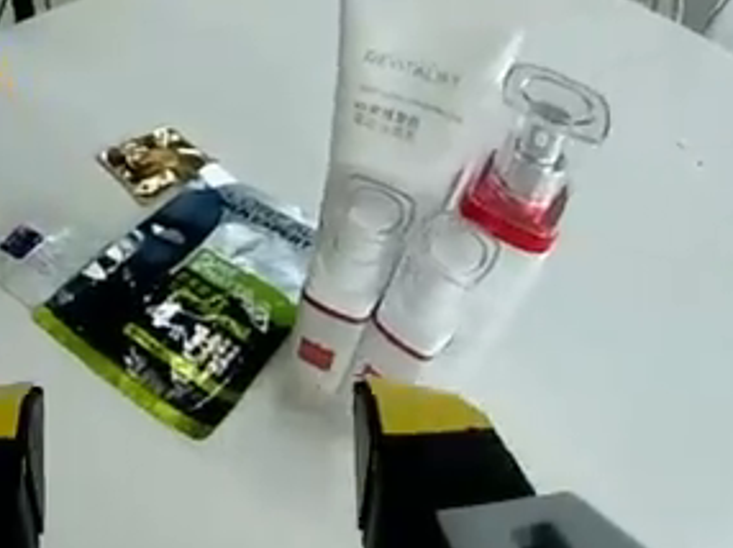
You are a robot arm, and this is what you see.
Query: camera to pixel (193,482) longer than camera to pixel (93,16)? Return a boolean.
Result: False
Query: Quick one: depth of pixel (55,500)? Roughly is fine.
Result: About 194 mm
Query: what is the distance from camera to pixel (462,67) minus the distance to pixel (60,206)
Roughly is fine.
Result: About -138 mm
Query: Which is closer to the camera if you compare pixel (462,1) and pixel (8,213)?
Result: Pixel (8,213)
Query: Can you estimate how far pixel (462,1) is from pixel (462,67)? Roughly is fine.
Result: About 604 mm
